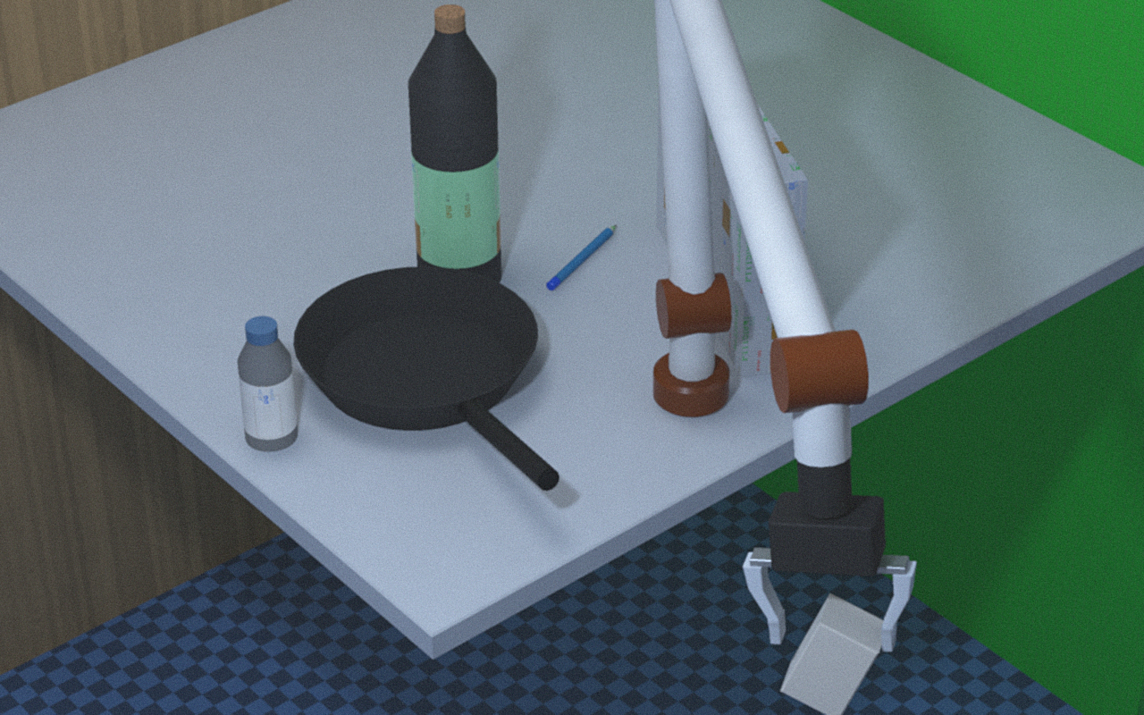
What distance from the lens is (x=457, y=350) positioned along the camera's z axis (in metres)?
2.532

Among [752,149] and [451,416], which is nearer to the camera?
[752,149]

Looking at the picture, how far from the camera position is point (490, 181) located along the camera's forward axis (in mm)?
2548

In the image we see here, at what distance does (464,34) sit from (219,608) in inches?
48.61

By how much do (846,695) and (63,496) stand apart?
154.5 cm

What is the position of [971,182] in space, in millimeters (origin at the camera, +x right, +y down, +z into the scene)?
(440, -192, 2789)

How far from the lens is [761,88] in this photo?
2.960m

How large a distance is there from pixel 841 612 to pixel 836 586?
1487 millimetres

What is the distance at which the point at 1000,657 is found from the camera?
3360 mm

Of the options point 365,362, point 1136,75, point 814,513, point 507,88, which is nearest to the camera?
point 814,513

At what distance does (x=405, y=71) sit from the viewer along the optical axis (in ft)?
9.826

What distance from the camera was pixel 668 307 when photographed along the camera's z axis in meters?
2.380

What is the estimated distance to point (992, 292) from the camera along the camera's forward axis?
103.03 inches

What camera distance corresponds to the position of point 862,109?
291.9cm

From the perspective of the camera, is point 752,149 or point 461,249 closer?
point 752,149

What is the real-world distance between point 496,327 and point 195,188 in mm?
441

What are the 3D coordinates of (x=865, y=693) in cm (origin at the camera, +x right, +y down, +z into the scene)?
(38.3, 43.8, 330.6)
